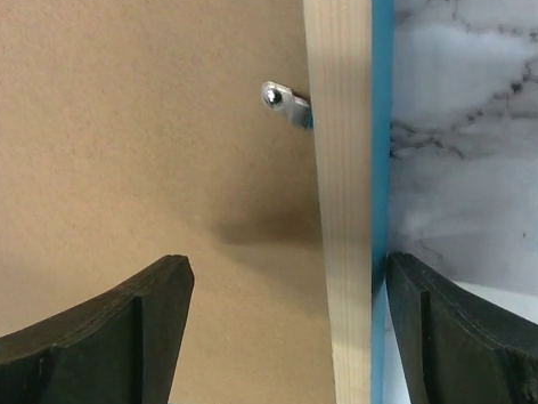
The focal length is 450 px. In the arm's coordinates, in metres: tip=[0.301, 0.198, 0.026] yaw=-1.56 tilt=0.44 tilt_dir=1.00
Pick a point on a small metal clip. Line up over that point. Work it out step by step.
Small metal clip: pixel (277, 96)
Going straight down, the gripper lands at: (298, 247)
Offset right in the image: about -0.005 m
Offset up in the image: about 0.055 m
Image right, in the arm's axes = (cos(yaw), sin(yaw)) = (cos(-1.56), sin(-1.56)) = (0.011, -1.000)
Image up, in the arm's axes = (-sin(yaw), cos(yaw)) = (1.000, 0.011)
Move = offset right * image right + offset up * image up = -0.005 * (0.011, -1.000) + 0.055 * (1.000, 0.011) = (0.055, 0.006) m
Goal = tip + move = (0.301, 0.198) + (0.055, 0.006) = (0.356, 0.204) m
Length of the move = sqrt(0.055^2 + 0.006^2) = 0.055 m
Lined up to begin with (within 0.02 m)? 0.055 >= 0.02, so no
